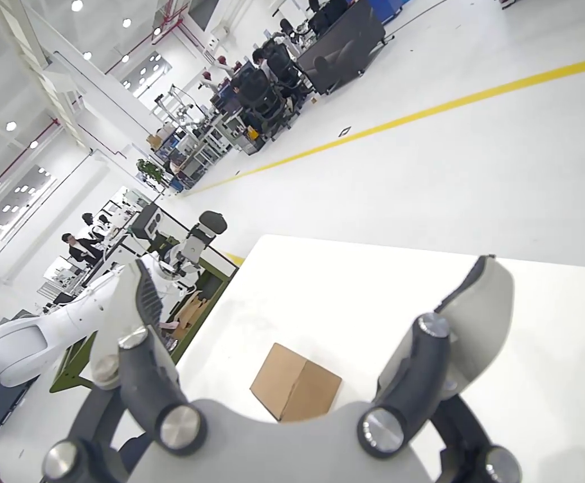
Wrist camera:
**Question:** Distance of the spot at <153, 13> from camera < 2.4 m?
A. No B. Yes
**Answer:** A

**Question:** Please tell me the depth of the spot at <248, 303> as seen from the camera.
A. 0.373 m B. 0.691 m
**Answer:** B

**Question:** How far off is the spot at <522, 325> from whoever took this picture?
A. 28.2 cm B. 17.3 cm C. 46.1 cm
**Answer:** A

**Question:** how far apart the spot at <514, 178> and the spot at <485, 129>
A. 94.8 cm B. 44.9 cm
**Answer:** B

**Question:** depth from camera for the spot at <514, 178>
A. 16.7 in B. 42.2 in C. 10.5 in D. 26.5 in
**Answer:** B

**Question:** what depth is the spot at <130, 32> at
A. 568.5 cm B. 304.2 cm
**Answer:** A

